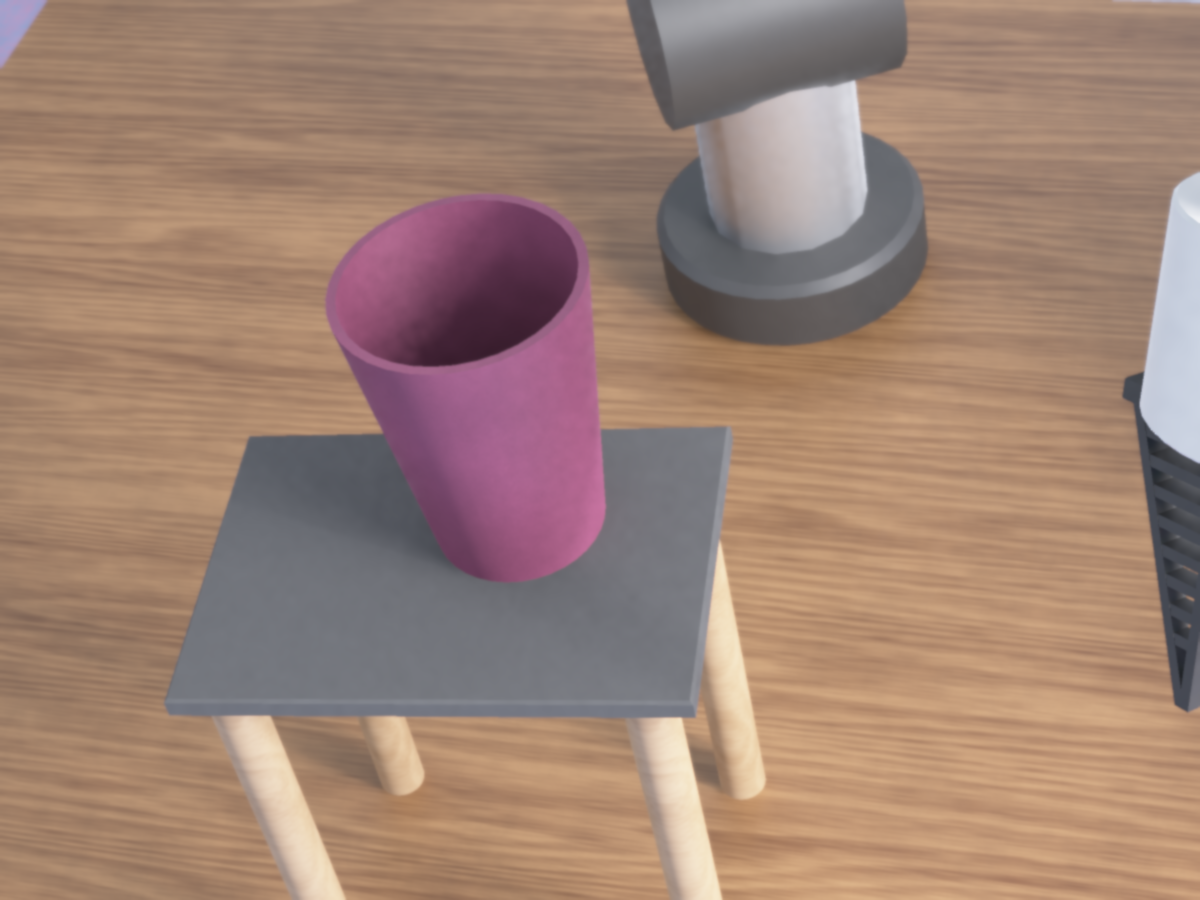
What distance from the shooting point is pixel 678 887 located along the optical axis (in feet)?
2.60

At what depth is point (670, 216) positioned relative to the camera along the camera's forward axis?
1089 mm

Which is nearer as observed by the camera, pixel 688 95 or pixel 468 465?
pixel 468 465

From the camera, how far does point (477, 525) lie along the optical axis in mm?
739

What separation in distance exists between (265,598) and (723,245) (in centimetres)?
36.2

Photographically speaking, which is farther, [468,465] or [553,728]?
[553,728]

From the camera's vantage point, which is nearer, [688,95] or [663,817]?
[663,817]

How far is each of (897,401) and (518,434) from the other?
36.1 centimetres

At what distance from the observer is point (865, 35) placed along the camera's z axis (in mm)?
977

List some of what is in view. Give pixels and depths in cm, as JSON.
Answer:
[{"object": "cup", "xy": [496, 416], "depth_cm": 69.9}]

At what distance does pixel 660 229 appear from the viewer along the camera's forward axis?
1.09 meters

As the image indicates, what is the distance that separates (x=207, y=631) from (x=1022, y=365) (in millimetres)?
414

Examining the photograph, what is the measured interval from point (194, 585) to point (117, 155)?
1.014 feet

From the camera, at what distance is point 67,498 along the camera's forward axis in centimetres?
107.7

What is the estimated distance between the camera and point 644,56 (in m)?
1.03

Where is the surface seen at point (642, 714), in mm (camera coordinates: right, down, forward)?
(12, 77, 724)

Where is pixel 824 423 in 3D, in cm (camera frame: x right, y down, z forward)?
(9.4, -1.1, 103.4)

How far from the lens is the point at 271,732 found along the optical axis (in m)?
0.77
